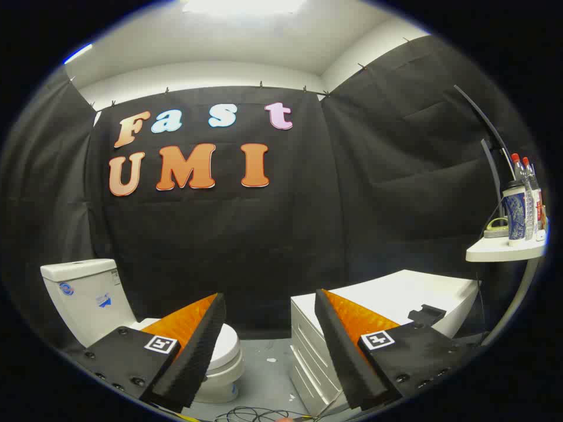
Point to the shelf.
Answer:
(499, 252)

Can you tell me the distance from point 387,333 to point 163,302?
1452 millimetres

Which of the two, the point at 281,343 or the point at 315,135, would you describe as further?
the point at 315,135

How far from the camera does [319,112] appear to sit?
1.406 metres

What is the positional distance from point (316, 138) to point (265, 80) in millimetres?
902

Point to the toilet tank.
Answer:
[82,293]

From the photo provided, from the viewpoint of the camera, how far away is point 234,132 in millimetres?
1243

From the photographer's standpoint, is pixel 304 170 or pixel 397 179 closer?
pixel 397 179

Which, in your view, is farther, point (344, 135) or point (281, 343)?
point (344, 135)

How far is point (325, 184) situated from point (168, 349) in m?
1.332

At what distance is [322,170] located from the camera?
131.8 centimetres

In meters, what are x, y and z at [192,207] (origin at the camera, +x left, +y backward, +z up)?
(0.558, -1.122, 0.032)

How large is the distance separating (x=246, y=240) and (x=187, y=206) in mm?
448

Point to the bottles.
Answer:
(529,208)

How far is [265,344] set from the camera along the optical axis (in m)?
0.981

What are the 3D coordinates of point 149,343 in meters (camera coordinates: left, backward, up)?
(0.065, -0.055, -0.076)

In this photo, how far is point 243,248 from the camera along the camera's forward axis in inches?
45.29

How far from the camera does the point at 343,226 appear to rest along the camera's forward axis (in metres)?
1.300

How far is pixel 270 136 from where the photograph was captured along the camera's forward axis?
128.8cm

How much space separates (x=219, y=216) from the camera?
3.768 ft
